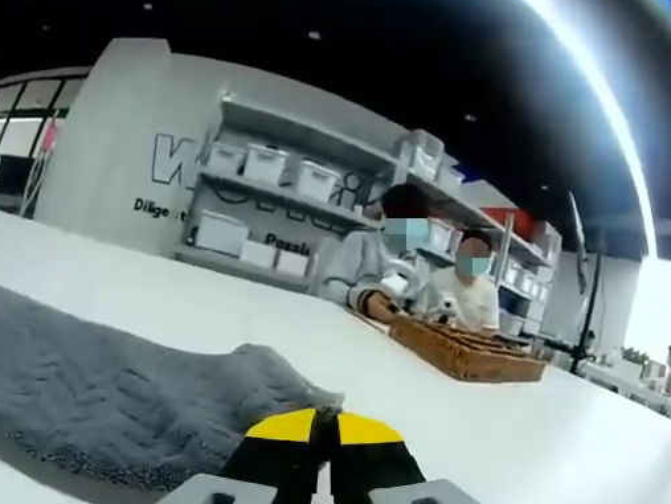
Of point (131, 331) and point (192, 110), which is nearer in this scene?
point (131, 331)

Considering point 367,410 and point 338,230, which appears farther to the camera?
point 338,230

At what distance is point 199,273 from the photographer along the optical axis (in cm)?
66.5

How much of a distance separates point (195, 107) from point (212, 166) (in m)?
0.913

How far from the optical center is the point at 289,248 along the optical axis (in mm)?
2569

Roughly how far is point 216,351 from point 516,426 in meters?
0.366

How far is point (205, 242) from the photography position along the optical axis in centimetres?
195.4

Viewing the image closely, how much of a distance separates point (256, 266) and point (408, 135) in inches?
72.74

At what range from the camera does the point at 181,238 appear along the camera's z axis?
2.209m

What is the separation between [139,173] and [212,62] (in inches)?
53.17

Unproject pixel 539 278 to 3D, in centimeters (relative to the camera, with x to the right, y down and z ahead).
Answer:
(341.1, 32.7, 375.7)

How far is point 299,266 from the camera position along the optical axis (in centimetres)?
224.6

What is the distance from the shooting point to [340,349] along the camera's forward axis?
40.3 cm

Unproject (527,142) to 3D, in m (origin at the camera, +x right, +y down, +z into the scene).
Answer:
(2.166, -1.296, 2.439)

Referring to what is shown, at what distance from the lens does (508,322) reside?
10.362ft

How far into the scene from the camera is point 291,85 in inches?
98.65

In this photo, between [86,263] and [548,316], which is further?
[548,316]
